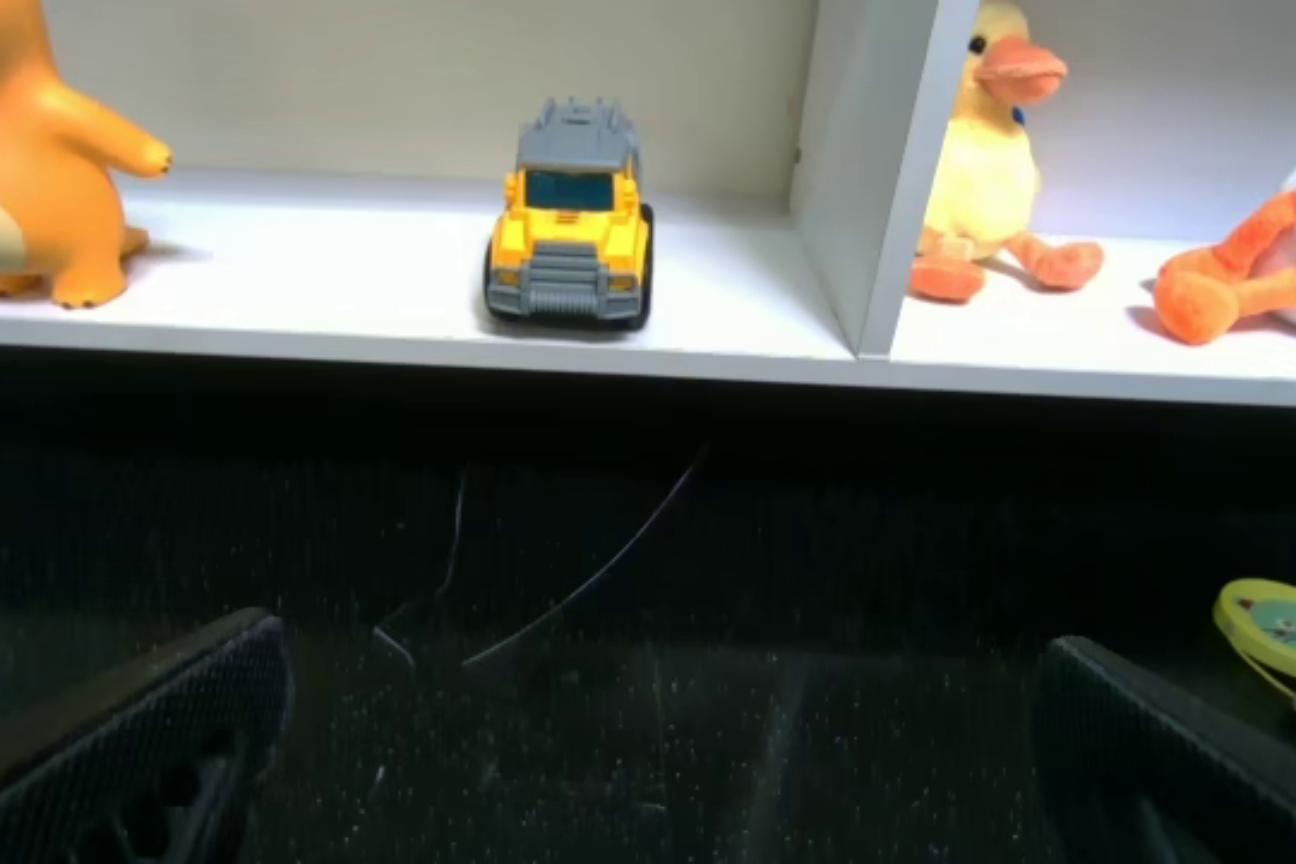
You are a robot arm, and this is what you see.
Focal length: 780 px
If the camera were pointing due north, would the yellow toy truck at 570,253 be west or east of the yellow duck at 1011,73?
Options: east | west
west
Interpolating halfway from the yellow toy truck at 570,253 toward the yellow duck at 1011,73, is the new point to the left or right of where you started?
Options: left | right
right
